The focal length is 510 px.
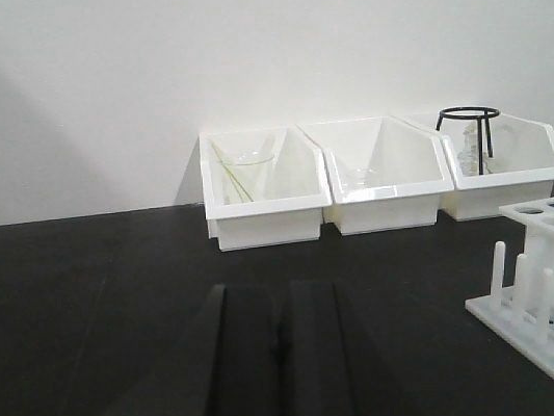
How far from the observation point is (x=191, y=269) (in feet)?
2.000

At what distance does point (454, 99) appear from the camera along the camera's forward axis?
862 mm

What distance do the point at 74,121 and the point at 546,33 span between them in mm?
773

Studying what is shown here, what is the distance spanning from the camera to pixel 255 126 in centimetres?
82.4

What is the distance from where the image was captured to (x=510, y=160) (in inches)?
30.14

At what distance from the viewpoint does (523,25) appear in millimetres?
837

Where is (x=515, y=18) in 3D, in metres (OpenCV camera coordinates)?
(0.387, -0.309, 0.831)

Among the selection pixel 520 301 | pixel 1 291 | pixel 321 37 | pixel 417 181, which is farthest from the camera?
pixel 321 37

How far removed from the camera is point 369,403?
0.077 m

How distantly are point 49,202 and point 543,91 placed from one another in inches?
33.07

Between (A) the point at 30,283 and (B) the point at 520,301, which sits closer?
(B) the point at 520,301

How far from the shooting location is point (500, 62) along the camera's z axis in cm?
85.3

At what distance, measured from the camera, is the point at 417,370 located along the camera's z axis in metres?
0.413

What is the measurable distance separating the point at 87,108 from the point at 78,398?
489mm

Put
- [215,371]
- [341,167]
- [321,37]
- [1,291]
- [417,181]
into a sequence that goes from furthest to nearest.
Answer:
[341,167] > [321,37] > [417,181] > [1,291] > [215,371]

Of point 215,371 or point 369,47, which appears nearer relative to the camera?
point 215,371

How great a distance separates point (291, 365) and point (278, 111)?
0.757 meters

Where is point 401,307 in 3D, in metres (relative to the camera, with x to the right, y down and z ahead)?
(0.121, 0.096, 0.503)

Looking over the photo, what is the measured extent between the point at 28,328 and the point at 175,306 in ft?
0.465

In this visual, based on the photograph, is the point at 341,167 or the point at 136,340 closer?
the point at 136,340

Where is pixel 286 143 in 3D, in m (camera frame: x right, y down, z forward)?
(0.015, -0.103, 0.808)

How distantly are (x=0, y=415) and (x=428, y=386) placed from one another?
327 millimetres

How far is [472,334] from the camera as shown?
1.487 ft
